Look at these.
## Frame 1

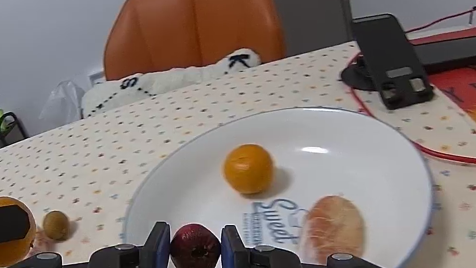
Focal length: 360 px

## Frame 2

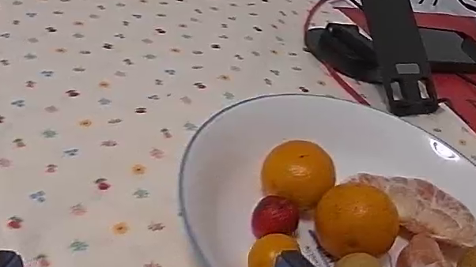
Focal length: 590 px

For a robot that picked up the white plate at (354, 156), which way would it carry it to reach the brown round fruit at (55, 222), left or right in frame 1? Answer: left
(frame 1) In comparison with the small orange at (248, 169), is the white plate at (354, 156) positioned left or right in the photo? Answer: right
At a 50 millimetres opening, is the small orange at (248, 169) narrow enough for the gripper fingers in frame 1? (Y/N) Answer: Y
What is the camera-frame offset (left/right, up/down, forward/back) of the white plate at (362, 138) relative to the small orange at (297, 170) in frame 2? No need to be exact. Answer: 54 millimetres to the right, 15 millimetres up and 49 millimetres forward
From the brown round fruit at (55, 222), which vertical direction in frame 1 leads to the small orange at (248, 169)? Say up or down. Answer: up
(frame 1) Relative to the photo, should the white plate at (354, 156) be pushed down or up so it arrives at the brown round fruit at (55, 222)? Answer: down
